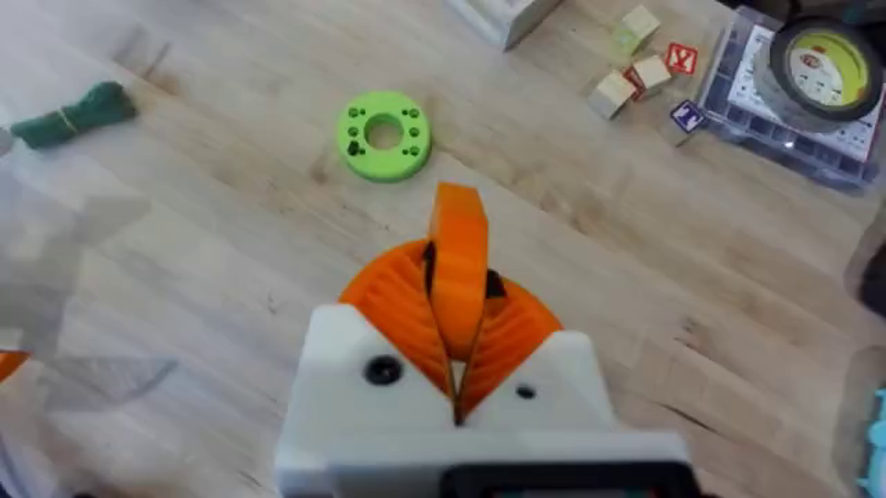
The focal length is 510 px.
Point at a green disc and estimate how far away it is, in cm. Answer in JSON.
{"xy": [382, 165], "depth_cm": 47.0}
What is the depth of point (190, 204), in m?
0.468
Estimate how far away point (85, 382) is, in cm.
42.8
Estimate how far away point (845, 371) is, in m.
0.479
